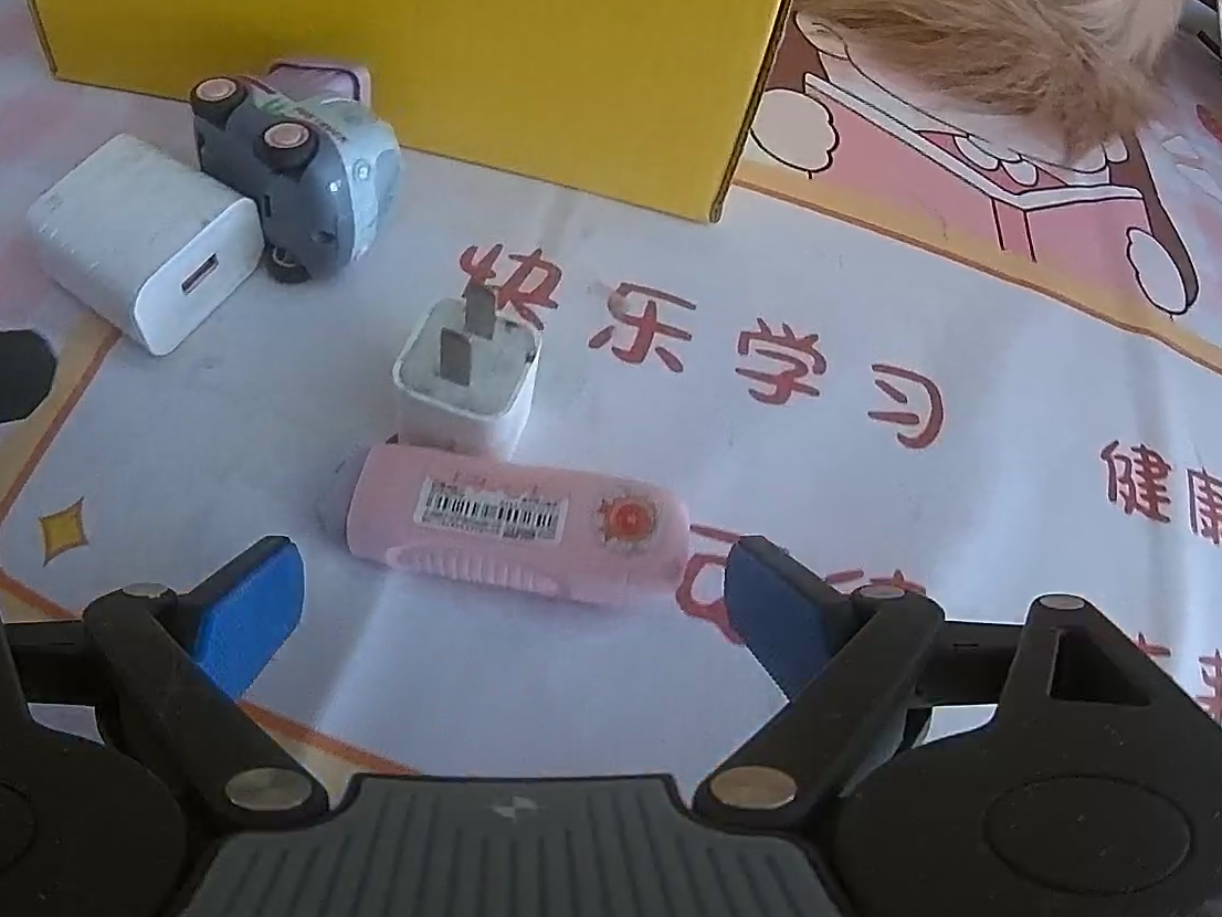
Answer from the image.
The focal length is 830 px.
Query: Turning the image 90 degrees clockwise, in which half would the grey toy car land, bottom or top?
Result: top
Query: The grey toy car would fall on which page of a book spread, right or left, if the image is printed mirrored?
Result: right
